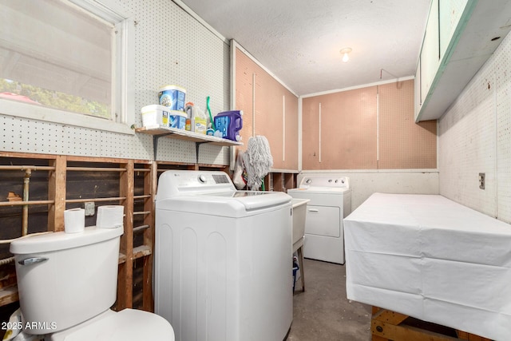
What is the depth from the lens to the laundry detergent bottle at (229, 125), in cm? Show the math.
Edge pixels: (232, 110), (232, 140)
Actual span parallel to the image plane ≈ 27.3 cm
Span in pixels = 140 - 110 = 30 px
Focal length ≈ 230 px
Depth = focal length * actual span / span in pixels = 230 * 27.3 / 30 = 209.3 cm
